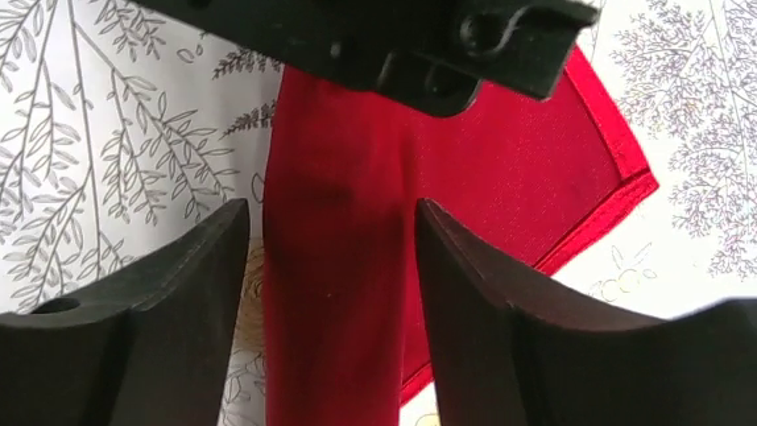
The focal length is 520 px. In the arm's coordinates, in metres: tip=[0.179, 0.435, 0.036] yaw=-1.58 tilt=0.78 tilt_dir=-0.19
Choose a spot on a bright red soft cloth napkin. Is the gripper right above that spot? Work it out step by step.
Bright red soft cloth napkin: at (538, 177)
Going straight down, the gripper lands at: (326, 200)
Error right in the picture ~ 0.077 m
Error up in the picture ~ 0.003 m
Picture right, in the arm's axes = (cos(yaw), sin(yaw)) = (cos(-1.58), sin(-1.58)) = (-0.009, -1.000)
Picture up, in the arm's axes = (-sin(yaw), cos(yaw)) = (1.000, -0.009)
Move = error right * picture right + error up * picture up = 0.077 * (-0.009, -1.000) + 0.003 * (1.000, -0.009) = (0.002, -0.077) m
Target = tip + move = (0.179, 0.435) + (0.002, -0.077) = (0.181, 0.358) m
Distance to move = sqrt(0.002**2 + (-0.077)**2) = 0.077 m
Lined up (within 0.02 m)? 0.077 >= 0.02, so no
